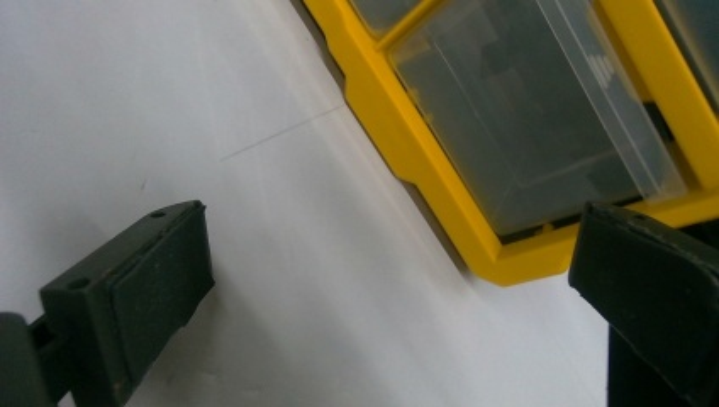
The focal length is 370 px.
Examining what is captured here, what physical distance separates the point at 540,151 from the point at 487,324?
10.0cm

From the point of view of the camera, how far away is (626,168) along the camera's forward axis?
0.483 feet

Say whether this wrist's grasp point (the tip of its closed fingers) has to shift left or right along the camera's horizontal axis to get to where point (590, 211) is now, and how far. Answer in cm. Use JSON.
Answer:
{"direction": "right", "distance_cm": 4.7}

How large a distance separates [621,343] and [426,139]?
0.12 metres

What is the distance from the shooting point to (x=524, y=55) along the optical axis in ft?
0.49

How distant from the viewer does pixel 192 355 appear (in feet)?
0.33

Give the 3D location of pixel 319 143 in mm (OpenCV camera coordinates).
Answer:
(-18, -27, 167)

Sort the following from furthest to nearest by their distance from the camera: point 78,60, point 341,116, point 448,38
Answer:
point 341,116, point 448,38, point 78,60

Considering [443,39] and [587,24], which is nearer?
[587,24]

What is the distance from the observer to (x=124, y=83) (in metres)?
0.12

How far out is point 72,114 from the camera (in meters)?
0.10

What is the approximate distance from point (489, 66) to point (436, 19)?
0.101ft

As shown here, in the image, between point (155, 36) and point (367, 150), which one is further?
point (367, 150)

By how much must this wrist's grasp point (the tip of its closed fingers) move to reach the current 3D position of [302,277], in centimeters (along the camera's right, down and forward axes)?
(-2.9, 2.1, 2.3)

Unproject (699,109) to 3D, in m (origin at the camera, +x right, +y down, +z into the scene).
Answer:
(0.116, -0.032, 0.125)

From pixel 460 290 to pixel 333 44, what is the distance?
5.63 inches

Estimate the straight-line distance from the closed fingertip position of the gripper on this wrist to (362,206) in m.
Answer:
0.06

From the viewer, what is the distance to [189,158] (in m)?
0.12

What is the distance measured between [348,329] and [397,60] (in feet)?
0.41

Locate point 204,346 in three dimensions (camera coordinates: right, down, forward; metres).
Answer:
(-0.044, 0.041, 0.104)

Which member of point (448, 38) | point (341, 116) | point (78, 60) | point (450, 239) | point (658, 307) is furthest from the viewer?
point (450, 239)

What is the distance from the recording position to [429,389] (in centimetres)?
15.8

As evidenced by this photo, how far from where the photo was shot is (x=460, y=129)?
178 mm

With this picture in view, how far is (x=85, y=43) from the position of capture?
11.2cm

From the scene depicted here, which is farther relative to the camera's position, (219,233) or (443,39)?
(443,39)

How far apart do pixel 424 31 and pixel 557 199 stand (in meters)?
0.10

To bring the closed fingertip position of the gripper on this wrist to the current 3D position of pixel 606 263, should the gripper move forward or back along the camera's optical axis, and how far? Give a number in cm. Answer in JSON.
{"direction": "back", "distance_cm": 3.0}
